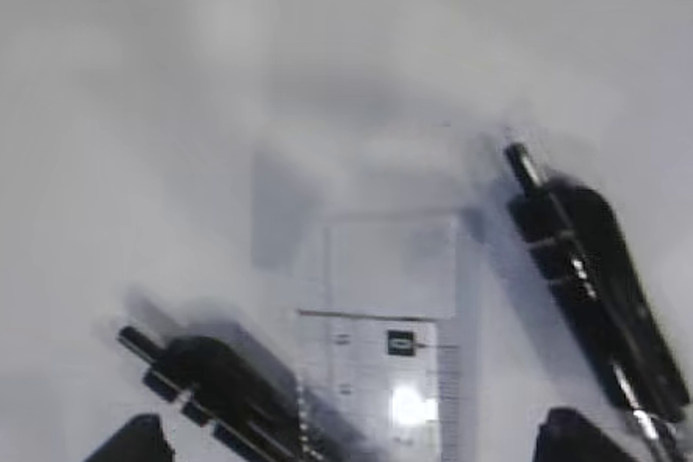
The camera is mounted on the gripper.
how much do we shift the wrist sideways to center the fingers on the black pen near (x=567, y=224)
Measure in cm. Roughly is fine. 4 cm to the right
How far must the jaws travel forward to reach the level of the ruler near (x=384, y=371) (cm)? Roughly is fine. Approx. 2 cm
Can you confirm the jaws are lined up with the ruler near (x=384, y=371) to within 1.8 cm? Yes
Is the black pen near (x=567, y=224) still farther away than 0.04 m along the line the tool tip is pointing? No
